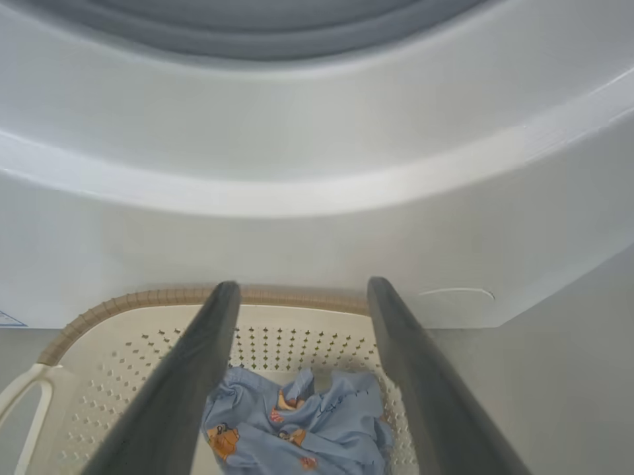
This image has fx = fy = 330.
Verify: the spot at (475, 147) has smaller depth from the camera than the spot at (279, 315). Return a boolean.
True
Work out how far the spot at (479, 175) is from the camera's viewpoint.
Approx. 179 mm.
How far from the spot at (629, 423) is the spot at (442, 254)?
Approx. 347 mm.
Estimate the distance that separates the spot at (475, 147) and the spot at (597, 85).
Approx. 59 mm.
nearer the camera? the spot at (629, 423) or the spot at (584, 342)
The spot at (629, 423).
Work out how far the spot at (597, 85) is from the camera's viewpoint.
Approx. 145 mm.
